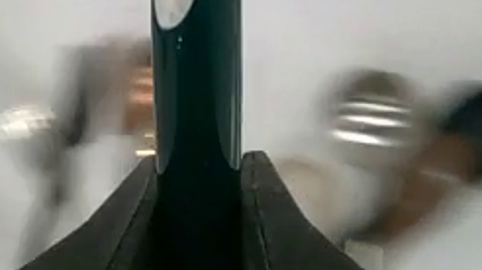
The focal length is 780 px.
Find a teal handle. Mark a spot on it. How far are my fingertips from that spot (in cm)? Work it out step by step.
Where the fingertips would meet: at (207, 170), depth ≈ 14.9 cm
Teal handle: at (194, 6), depth ≈ 11.0 cm
Forward = object depth - fingertip depth = 11.0 - 14.9 = -3.9 cm
Right of the fingertips ≈ 0.0 cm
Down from the fingertips ≈ -2.8 cm
Distance = sqrt(forward^2 + right^2 + down^2) = sqrt((-3.9)^2 + 0.0^2 + (-2.8)^2) = 4.8 cm
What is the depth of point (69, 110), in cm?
47.2
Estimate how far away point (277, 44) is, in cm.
42.8
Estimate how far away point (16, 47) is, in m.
0.504
